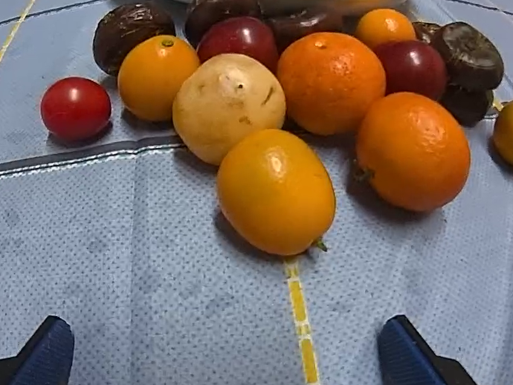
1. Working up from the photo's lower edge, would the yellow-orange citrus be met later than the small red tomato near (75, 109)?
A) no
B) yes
A) no
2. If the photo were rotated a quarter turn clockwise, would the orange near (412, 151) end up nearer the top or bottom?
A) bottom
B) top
A) bottom
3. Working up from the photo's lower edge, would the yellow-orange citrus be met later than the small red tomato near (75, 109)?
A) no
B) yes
A) no
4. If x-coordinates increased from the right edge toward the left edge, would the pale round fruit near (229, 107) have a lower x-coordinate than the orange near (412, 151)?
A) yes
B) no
B) no
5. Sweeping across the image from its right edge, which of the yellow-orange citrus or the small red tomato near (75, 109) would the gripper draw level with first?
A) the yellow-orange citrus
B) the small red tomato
A) the yellow-orange citrus
